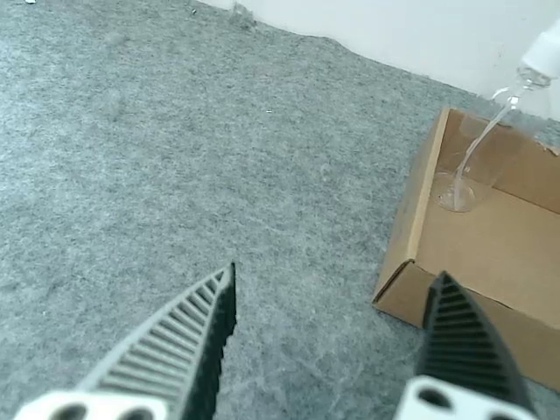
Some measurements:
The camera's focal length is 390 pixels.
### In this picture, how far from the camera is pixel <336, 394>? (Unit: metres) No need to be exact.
Depth: 0.23 m.

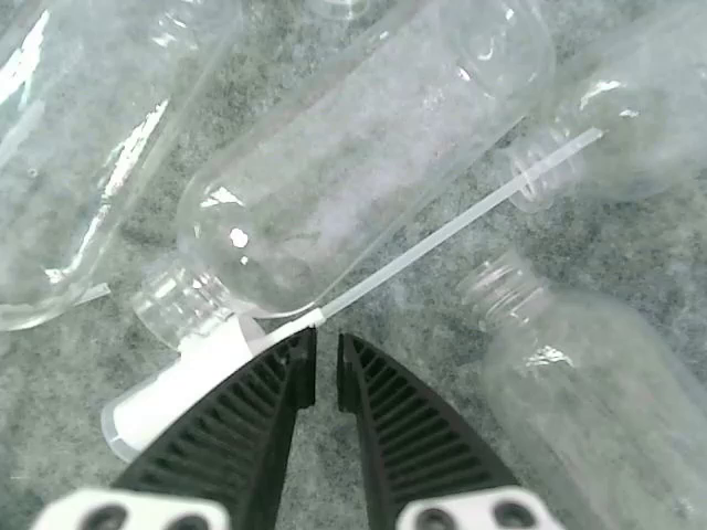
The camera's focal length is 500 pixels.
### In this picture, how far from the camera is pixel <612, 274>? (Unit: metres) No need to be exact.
Depth: 0.15 m.

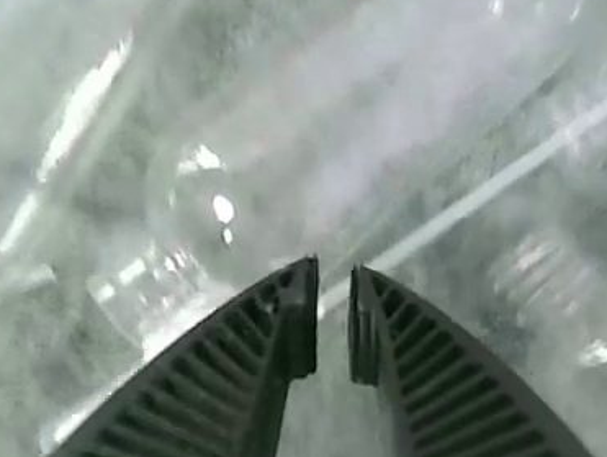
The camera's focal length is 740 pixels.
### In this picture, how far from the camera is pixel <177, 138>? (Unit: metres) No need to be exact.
Depth: 0.17 m.

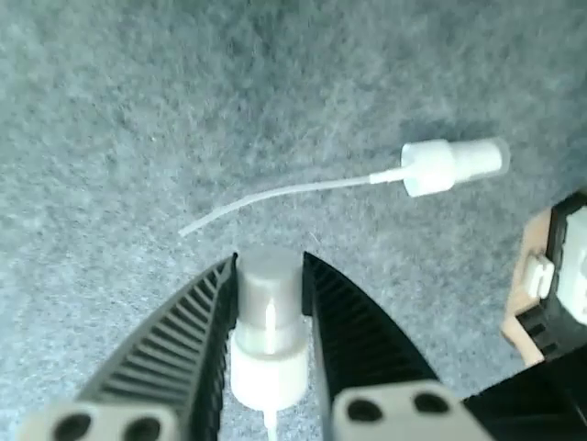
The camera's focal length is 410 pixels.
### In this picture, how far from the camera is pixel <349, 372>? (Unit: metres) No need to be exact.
Depth: 0.09 m.

